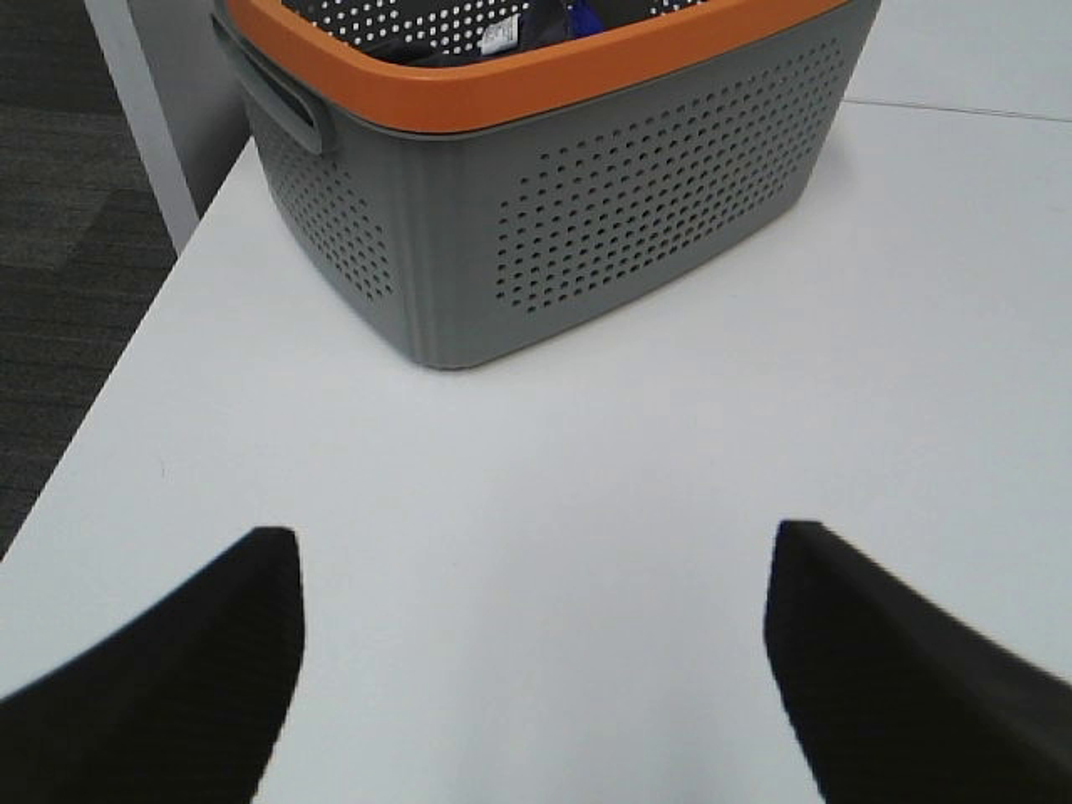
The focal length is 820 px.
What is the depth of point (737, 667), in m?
0.370
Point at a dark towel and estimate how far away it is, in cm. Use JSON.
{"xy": [439, 51], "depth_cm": 61.1}
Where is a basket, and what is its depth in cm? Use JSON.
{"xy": [637, 186], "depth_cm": 44.1}
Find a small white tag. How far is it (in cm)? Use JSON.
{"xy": [498, 34], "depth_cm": 58.0}
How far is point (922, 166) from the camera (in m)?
0.640
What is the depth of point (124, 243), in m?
1.541
